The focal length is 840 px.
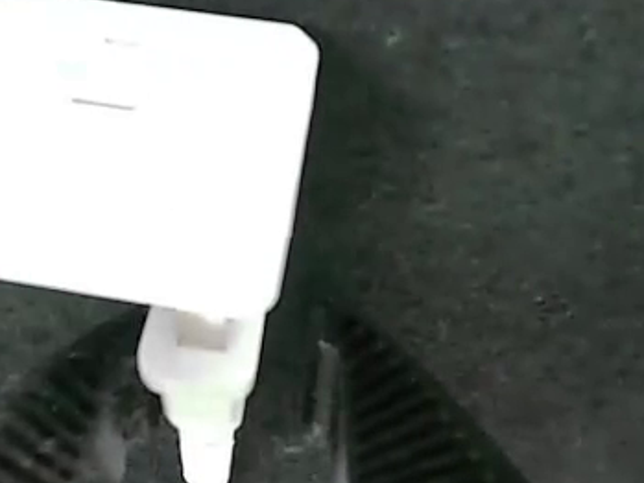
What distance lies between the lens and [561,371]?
126 millimetres

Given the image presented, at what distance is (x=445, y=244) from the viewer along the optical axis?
112 millimetres

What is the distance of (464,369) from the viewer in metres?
0.128

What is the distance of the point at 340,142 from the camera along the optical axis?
0.103m

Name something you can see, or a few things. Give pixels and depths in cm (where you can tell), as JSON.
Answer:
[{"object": "socket", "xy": [59, 166]}, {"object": "small white plug", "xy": [198, 382], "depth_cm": 10.8}]

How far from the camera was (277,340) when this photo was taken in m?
0.126

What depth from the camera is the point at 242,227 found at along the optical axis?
7.9 centimetres

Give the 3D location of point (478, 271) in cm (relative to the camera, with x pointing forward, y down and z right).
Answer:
(11.5, 0.4, 2.1)

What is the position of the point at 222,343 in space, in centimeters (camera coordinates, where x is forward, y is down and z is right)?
(10.9, 1.3, -1.3)

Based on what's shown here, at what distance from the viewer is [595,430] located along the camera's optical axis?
0.135 metres

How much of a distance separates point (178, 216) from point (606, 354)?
2.83 inches

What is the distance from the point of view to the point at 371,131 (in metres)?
0.102

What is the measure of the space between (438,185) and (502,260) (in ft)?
0.050

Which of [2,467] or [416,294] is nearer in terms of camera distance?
[2,467]

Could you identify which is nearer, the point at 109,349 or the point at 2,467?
the point at 2,467

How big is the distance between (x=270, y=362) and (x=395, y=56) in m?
0.055

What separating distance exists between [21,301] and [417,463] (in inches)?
2.56
